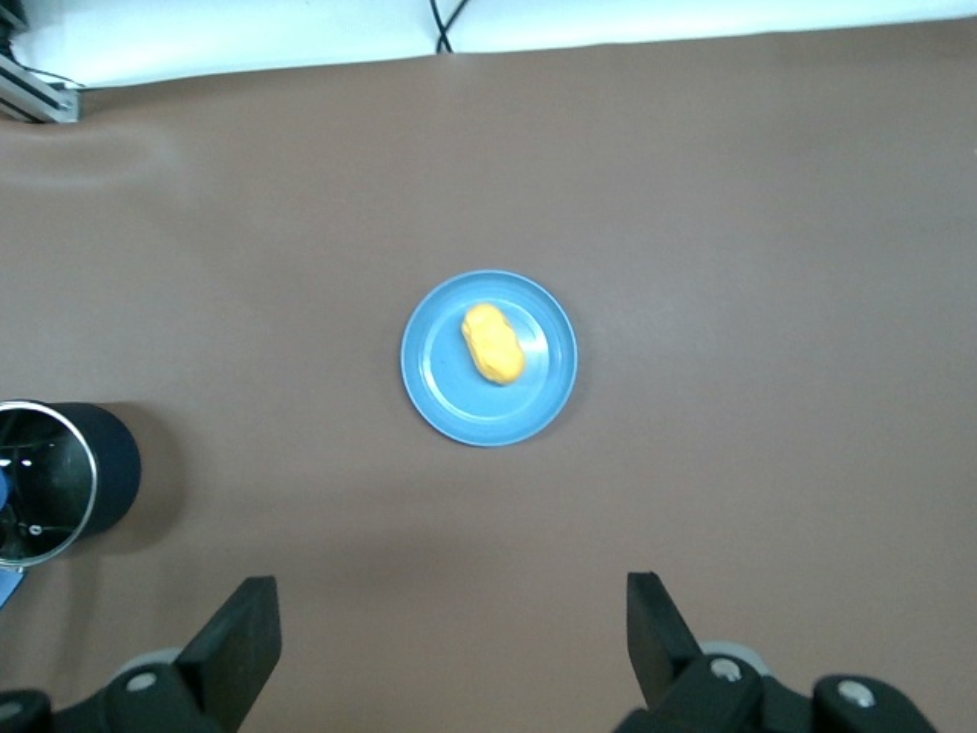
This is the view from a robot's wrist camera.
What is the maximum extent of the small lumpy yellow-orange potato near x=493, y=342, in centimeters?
about 9.1 cm

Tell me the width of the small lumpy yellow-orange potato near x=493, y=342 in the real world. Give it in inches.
about 2.1 in

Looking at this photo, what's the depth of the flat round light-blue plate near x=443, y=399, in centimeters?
about 67.5 cm

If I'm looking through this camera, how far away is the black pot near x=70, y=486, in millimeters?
about 662 mm

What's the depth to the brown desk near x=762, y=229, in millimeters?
about 683 mm

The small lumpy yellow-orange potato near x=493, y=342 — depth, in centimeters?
about 63.3 cm

